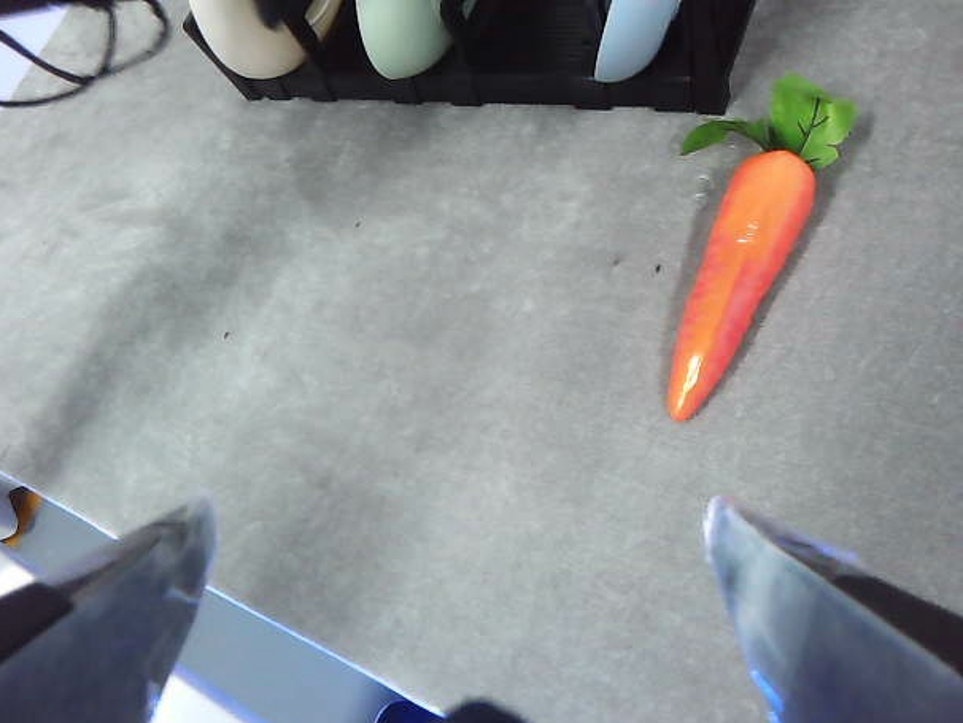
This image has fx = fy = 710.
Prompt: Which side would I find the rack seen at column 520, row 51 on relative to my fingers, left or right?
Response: Right

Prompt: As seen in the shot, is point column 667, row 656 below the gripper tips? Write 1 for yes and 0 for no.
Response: 1

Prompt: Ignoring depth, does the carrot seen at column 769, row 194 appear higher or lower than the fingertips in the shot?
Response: Higher

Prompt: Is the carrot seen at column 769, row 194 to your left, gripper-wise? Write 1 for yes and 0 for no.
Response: 0

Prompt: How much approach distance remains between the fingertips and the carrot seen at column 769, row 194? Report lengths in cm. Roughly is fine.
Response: 24 centimeters

